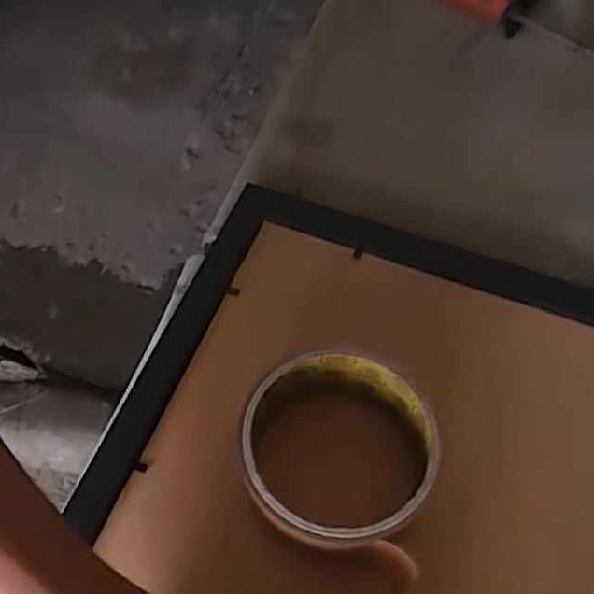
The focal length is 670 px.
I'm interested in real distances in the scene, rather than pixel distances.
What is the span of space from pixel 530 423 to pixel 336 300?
0.12m

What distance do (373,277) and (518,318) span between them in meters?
0.08

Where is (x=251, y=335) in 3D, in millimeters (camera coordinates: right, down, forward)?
(-25, 21, 367)

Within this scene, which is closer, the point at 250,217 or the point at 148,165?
the point at 250,217

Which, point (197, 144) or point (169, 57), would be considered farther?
point (169, 57)

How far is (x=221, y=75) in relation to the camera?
64.10 inches

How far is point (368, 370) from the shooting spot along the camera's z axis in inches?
12.13

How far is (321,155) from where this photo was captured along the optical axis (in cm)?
45.9

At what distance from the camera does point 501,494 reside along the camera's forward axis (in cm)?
31.3

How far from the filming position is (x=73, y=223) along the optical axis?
4.623 feet

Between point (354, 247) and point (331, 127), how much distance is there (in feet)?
0.38

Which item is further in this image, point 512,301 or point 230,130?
point 230,130

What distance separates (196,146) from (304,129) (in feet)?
3.64

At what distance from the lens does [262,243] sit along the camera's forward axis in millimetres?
391

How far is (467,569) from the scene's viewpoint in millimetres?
296

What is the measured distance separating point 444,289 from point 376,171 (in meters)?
0.11

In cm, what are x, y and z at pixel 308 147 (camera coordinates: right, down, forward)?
(0.7, -10.3, 46.3)

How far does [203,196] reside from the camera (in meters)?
1.43

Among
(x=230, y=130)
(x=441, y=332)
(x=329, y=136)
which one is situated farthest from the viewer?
(x=230, y=130)

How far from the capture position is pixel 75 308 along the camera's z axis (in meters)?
1.31

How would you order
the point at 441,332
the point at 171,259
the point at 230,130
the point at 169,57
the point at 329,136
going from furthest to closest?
the point at 169,57
the point at 230,130
the point at 171,259
the point at 329,136
the point at 441,332

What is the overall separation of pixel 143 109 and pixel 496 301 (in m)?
1.49

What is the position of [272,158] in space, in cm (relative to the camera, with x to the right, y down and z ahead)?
(-1.7, -9.0, 43.8)
